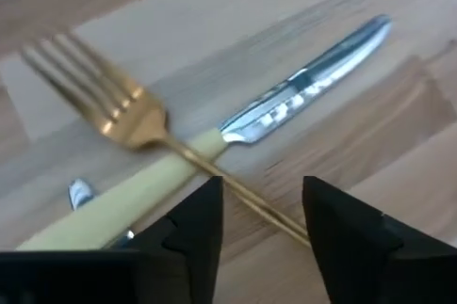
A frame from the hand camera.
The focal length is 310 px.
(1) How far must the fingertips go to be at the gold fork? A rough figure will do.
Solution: 8 centimeters
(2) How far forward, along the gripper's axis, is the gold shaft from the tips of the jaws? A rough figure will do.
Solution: 2 centimeters
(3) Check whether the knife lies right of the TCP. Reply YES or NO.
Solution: NO
